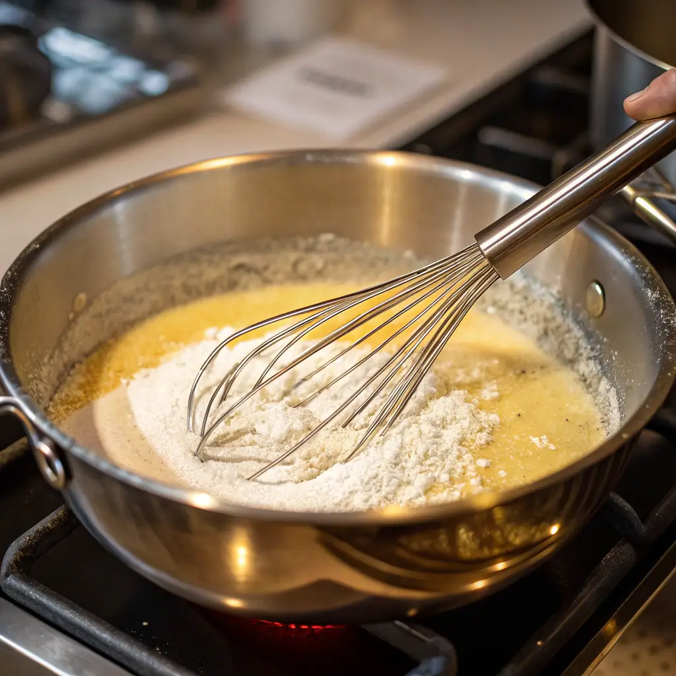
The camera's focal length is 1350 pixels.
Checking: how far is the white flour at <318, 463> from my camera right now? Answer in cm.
51.3
